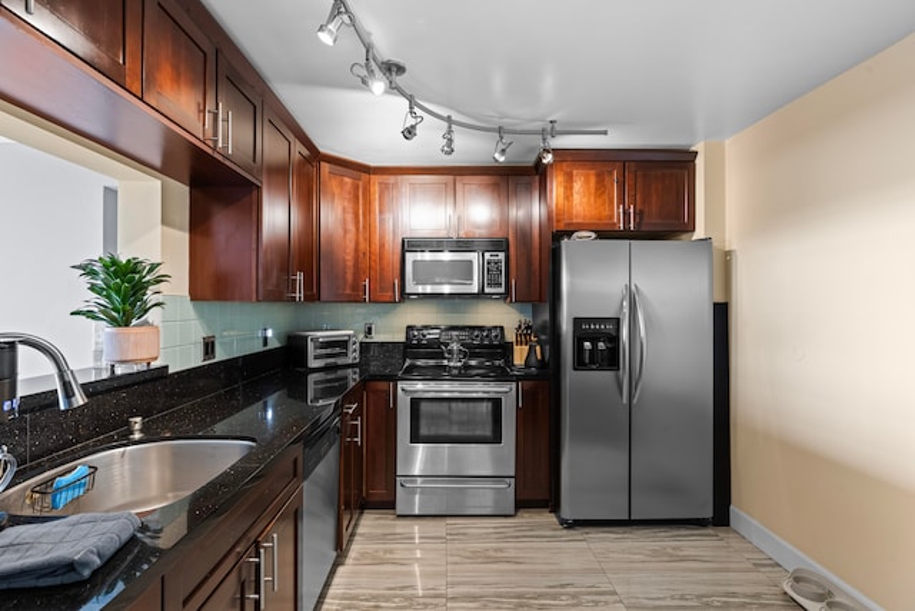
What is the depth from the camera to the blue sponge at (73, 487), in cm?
123.3
